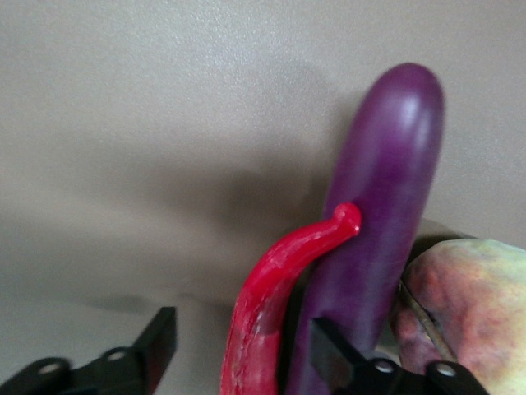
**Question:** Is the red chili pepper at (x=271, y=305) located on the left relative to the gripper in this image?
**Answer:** no

